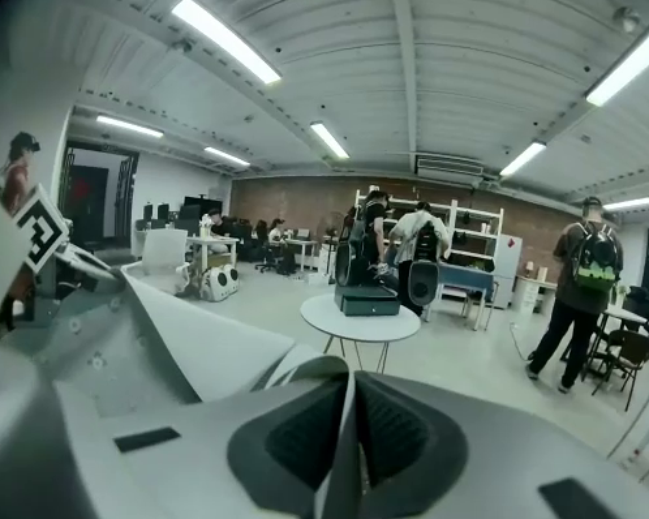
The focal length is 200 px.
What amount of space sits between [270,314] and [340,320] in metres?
1.789

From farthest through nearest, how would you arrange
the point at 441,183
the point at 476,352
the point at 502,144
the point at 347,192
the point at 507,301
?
the point at 347,192, the point at 441,183, the point at 507,301, the point at 502,144, the point at 476,352

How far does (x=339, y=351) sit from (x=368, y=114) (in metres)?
3.220

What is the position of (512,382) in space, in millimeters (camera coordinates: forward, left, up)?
(1027, -1574, -1044)

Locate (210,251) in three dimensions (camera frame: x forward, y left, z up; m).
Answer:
(3.110, 1.891, 0.156)

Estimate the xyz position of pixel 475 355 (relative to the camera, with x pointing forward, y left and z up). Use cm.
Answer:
(151.5, -151.3, -97.4)

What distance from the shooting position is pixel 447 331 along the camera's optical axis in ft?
6.784

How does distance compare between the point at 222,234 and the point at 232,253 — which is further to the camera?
the point at 222,234

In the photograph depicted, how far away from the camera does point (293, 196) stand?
5.279 m

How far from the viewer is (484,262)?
317.1 centimetres

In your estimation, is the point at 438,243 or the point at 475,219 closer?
the point at 438,243

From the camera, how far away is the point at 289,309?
248.0 centimetres

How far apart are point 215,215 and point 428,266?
356.0cm

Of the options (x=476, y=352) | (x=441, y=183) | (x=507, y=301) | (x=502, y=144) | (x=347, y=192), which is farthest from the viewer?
(x=347, y=192)

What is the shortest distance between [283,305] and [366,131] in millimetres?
3185

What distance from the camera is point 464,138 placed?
8.062 feet

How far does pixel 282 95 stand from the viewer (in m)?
2.413

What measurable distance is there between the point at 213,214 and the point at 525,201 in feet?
20.842

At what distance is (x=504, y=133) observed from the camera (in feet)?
6.196

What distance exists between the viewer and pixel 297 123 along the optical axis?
10.462ft

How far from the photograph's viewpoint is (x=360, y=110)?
8.298ft

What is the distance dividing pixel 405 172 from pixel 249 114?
335.3cm

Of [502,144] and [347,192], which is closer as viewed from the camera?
[502,144]
